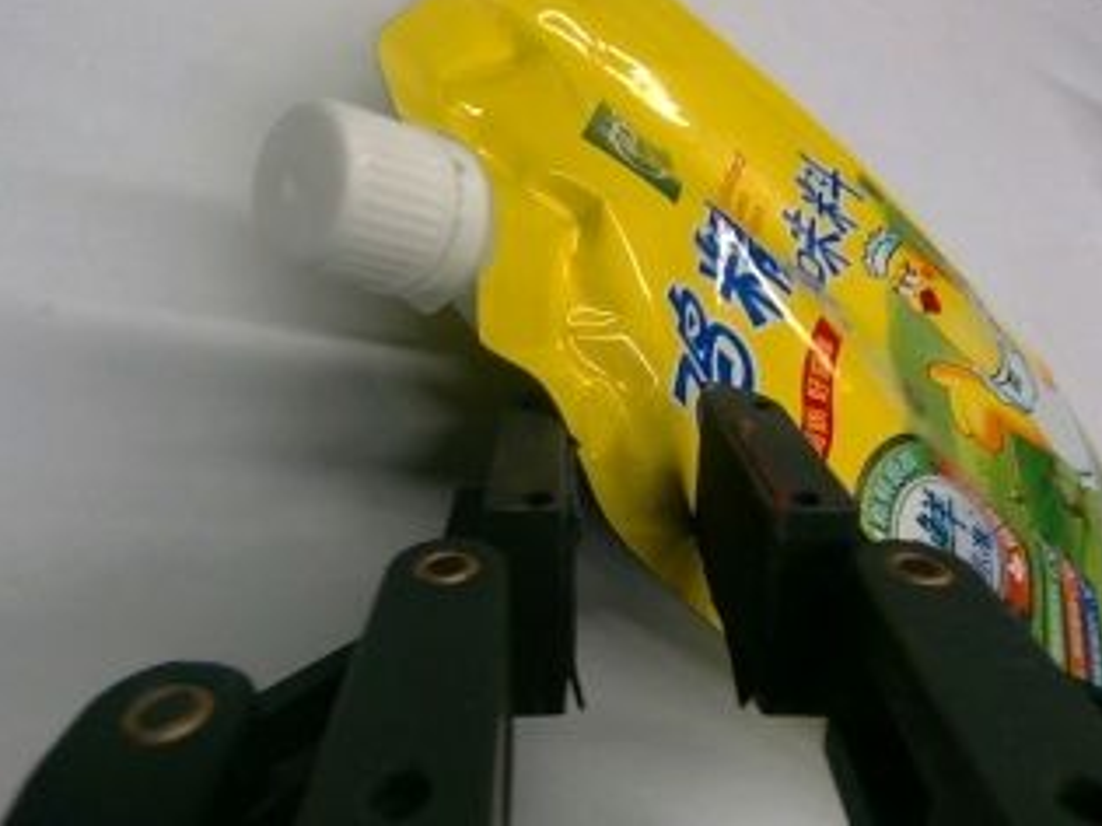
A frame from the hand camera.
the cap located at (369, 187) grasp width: 0.7 inches.
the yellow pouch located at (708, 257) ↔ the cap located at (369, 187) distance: 2.1 inches.
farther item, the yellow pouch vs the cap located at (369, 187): The yellow pouch.
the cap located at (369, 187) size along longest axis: 1.1 inches.
